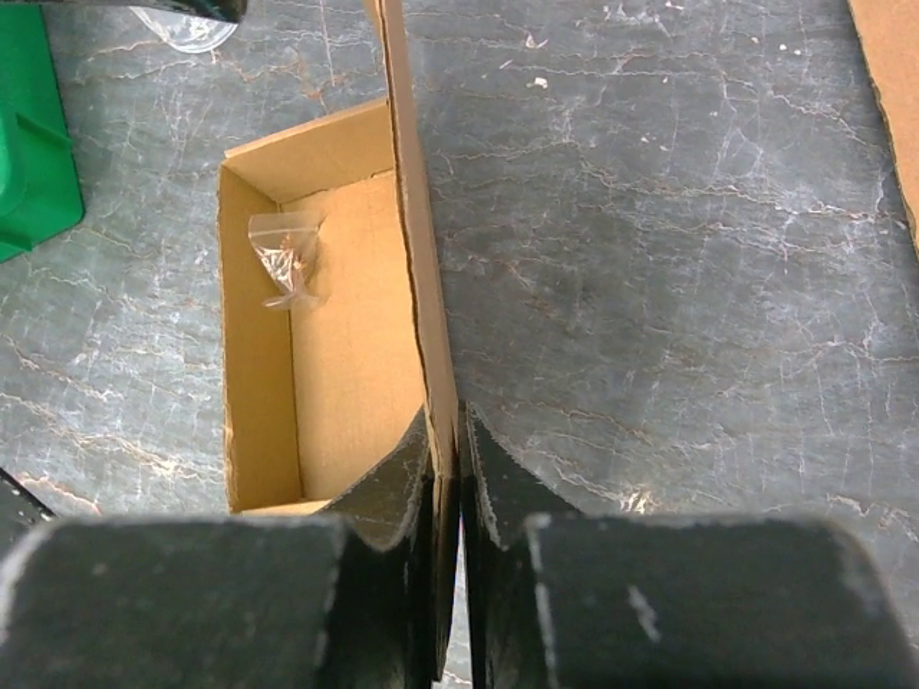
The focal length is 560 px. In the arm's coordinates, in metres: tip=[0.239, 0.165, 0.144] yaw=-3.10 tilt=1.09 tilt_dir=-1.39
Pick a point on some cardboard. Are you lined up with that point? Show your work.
Cardboard: at (882, 25)
Going straight down, the gripper lands at: (517, 431)
Gap right in the picture: about 0.175 m
Gap up in the picture: about 0.178 m
Picture right, in the arm's axes = (cos(yaw), sin(yaw)) = (cos(-3.10), sin(-3.10)) = (-0.999, -0.042)
Picture up, in the arm's axes = (-sin(yaw), cos(yaw)) = (0.042, -0.999)
Move = gap right * picture right + gap up * picture up = 0.175 * (-0.999, -0.042) + 0.178 * (0.042, -0.999) = (-0.167, -0.185) m
New position = tip + move = (0.239, 0.165) + (-0.167, -0.185) = (0.072, -0.020) m
Length of the move = sqrt((-0.167)^2 + (-0.185)^2) = 0.249 m
Lined up (within 0.02 m)? 0.249 >= 0.02, so no
